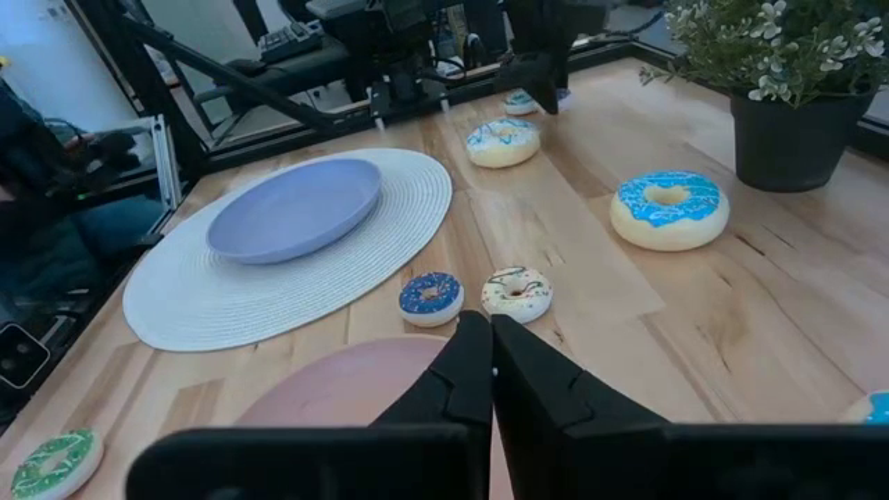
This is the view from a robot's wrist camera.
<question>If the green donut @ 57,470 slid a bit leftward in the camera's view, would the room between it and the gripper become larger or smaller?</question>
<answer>Larger.</answer>
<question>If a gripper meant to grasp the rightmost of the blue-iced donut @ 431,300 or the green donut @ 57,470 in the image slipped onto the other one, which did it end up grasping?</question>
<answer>The green donut.</answer>
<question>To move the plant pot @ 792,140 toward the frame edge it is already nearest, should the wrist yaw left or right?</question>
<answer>Left.</answer>
